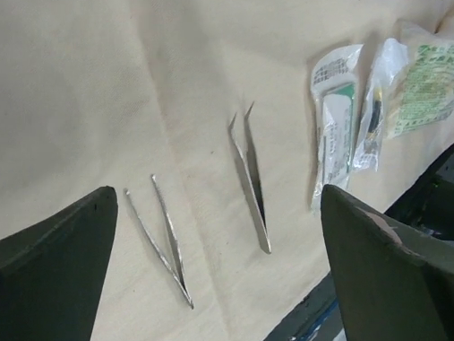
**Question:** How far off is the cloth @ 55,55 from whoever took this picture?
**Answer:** 147 mm

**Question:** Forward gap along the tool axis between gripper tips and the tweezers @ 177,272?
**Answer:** 7 mm

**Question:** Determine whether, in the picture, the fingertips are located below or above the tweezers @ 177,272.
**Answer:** above

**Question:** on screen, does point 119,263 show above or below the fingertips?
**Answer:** below

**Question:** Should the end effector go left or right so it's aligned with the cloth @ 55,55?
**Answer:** left

